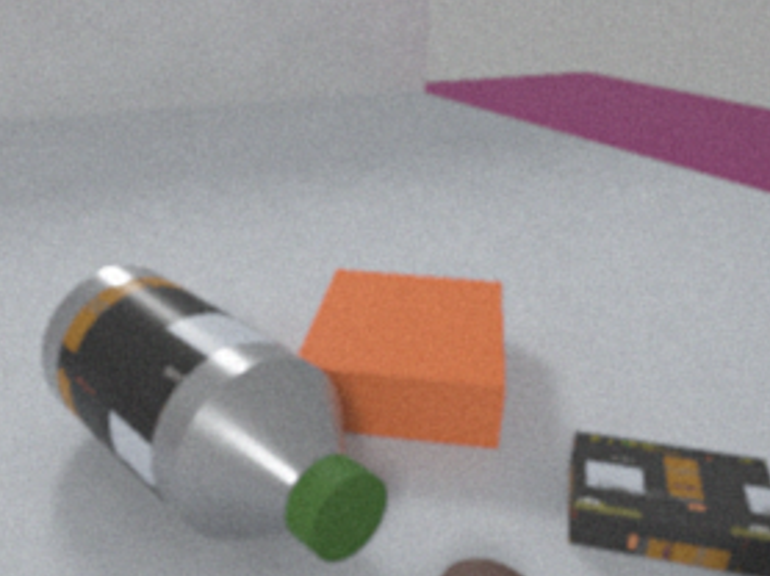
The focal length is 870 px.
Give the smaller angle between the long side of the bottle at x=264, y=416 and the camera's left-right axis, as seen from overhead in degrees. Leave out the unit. 48
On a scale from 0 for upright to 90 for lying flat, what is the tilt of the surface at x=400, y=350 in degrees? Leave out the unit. 90
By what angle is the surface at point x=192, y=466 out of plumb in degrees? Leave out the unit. 13
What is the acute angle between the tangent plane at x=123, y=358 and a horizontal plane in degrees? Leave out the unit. 47
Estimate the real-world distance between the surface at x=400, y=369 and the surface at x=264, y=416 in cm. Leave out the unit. 10
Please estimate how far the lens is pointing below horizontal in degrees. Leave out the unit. 22
